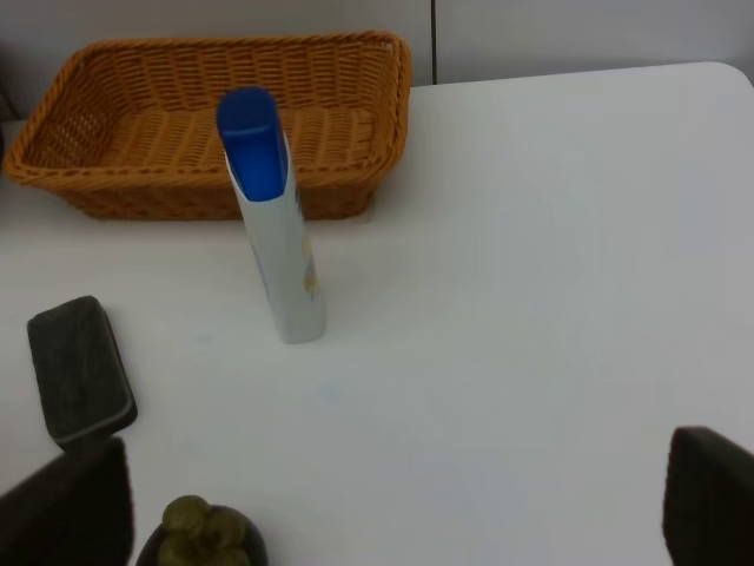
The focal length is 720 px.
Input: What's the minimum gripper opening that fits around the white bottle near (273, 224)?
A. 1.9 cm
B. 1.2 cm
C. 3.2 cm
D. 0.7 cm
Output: C. 3.2 cm
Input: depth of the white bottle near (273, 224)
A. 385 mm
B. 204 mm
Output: A. 385 mm
